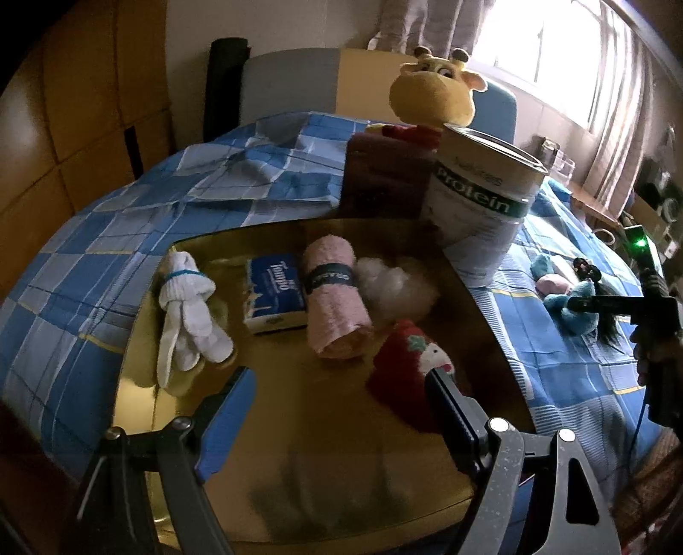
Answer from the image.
From where the picture was taken, pixel <146, 306> is about 19 centimetres away.
The camera is separated from pixel <440, 279> by 23 centimetres.
Taking depth into account, pixel <310, 265> and pixel <440, 279> are 12 centimetres apart.
The depth of pixel <276, 314> is 21 centimetres.
Pixel <150, 205> is at a depth of 40 centimetres.
